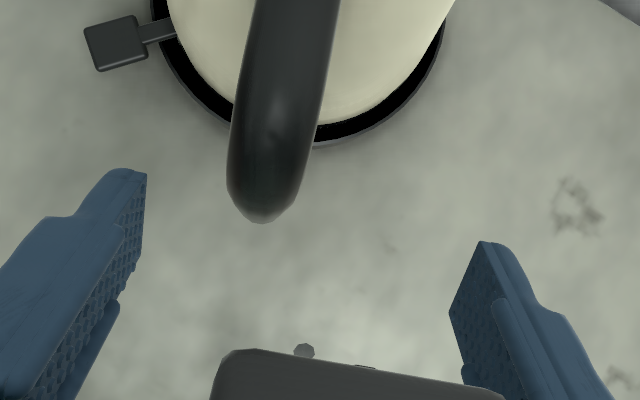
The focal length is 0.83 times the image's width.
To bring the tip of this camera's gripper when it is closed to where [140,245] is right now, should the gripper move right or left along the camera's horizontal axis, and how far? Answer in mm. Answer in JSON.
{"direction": "left", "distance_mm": 49}

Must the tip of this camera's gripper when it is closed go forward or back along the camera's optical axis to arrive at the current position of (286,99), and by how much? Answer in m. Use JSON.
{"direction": "back", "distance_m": 0.019}

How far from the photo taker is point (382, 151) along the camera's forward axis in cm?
35.2

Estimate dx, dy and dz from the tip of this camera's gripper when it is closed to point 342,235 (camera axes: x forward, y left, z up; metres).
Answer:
(0.190, -0.018, -0.009)

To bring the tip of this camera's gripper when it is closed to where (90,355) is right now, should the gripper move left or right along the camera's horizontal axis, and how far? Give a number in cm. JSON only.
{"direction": "left", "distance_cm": 4.7}

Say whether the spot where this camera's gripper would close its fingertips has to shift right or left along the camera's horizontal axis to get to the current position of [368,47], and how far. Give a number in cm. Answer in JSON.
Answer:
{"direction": "right", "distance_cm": 2.2}

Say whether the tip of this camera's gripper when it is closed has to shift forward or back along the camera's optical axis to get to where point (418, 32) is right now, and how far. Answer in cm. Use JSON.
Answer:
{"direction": "forward", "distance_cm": 6.1}

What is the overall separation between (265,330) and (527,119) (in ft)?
0.732

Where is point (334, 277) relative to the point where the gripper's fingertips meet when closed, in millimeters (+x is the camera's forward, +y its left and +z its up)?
(189, -13, -36)

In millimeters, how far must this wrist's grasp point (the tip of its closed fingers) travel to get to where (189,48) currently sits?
167

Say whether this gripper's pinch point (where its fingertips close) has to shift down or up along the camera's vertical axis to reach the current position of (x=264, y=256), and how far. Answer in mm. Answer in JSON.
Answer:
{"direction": "down", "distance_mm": 22}

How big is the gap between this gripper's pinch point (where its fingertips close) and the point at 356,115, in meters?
0.179

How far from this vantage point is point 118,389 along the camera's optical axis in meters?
0.331

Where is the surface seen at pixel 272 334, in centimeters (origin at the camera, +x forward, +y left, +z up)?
(34.2, 3.0, -8.6)

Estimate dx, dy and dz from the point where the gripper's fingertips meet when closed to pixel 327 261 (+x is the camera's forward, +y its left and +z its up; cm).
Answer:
(18.9, -0.8, -2.6)

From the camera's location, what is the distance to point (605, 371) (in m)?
0.364

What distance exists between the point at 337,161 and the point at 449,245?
93mm

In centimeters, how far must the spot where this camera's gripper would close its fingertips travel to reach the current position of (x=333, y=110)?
14.3

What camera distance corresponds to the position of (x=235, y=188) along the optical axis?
0.515ft

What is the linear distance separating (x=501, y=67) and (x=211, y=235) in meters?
0.222
